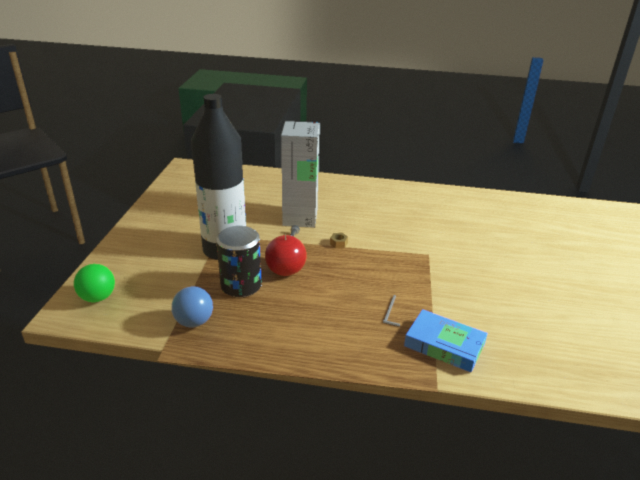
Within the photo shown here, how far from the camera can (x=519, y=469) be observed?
1.779 meters

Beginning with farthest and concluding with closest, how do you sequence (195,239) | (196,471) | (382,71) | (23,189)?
(382,71)
(23,189)
(196,471)
(195,239)

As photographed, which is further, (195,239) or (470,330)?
(195,239)

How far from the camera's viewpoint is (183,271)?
1.073 meters

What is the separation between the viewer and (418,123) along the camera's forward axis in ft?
13.514

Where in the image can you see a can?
(239, 261)

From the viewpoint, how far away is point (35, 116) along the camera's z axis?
13.275 ft

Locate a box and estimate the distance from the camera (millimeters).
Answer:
(300,173), 1142 millimeters

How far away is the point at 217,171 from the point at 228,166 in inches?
0.83

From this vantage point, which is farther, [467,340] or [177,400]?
[177,400]

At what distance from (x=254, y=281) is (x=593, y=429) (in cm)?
148.9

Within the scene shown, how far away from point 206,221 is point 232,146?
0.160 meters

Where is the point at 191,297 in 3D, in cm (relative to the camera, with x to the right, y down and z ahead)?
(-20.5, 9.2, 91.0)

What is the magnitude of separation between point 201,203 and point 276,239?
15.3cm

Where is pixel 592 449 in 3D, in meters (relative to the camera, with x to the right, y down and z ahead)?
(0.884, 0.679, 1.847)

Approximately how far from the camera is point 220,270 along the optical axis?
99.4 cm

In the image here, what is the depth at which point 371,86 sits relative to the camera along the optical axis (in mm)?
4769

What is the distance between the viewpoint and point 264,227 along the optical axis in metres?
1.208

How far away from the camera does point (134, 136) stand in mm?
3803
